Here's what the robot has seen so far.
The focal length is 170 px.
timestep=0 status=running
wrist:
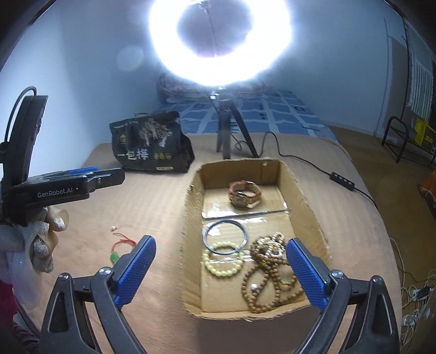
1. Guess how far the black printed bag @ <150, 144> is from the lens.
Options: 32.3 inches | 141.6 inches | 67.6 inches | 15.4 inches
15.4 inches
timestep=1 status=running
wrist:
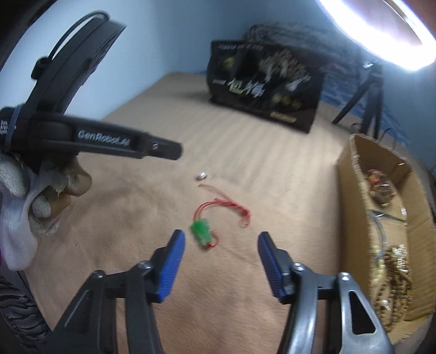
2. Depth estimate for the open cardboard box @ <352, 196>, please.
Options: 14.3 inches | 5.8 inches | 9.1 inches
5.8 inches
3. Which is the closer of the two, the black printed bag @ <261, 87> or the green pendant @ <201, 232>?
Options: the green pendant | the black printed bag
the green pendant
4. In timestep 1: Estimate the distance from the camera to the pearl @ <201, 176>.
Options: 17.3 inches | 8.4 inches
8.4 inches
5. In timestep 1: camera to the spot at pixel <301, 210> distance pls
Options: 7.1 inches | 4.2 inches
7.1 inches
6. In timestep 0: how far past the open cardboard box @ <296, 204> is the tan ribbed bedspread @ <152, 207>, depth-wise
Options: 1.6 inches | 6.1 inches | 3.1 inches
3.1 inches
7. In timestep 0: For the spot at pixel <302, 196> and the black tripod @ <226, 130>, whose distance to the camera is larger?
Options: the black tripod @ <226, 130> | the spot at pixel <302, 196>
the black tripod @ <226, 130>
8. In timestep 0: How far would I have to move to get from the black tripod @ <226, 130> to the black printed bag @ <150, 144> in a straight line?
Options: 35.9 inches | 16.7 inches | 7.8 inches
7.8 inches
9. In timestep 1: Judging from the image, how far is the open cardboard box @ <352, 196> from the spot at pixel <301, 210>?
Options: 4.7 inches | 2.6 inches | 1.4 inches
2.6 inches
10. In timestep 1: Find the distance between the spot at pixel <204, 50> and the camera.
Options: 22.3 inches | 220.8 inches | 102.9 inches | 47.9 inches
22.3 inches
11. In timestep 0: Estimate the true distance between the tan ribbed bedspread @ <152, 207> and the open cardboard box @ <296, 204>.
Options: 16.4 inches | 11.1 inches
11.1 inches
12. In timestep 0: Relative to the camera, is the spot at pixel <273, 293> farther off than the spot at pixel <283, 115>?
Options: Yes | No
No
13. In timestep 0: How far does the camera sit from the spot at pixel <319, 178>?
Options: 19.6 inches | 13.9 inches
13.9 inches
